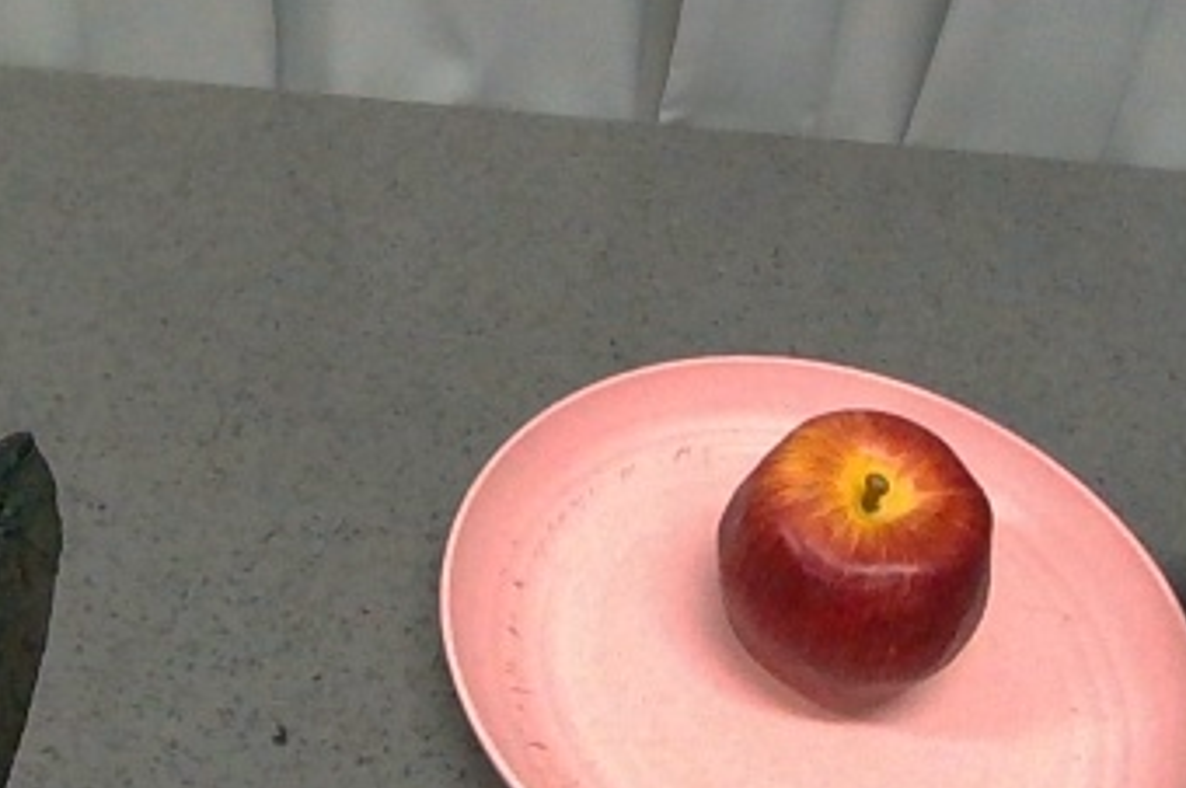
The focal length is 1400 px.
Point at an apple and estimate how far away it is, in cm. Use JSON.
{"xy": [856, 535], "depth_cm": 38.6}
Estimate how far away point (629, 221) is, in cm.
65.0
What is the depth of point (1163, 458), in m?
0.530
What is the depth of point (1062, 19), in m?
0.671
